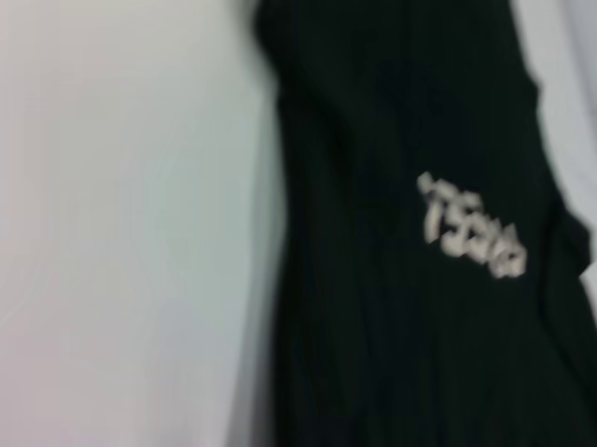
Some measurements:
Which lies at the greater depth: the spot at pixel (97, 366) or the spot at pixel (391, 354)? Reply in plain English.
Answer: Given the spot at pixel (97, 366) and the spot at pixel (391, 354), the farther one from the lens is the spot at pixel (391, 354).
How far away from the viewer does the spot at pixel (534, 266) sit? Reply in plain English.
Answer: The estimated depth of the spot at pixel (534, 266) from the camera is 50.3 cm.
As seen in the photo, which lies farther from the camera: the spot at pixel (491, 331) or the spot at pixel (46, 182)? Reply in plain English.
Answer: Of the spot at pixel (491, 331) and the spot at pixel (46, 182), the one farther from the camera is the spot at pixel (491, 331).
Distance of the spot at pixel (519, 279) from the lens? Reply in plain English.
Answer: As far as I can tell, the spot at pixel (519, 279) is 46.4 cm from the camera.
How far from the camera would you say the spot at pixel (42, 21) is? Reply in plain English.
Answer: The spot at pixel (42, 21) is at a depth of 18.1 cm.
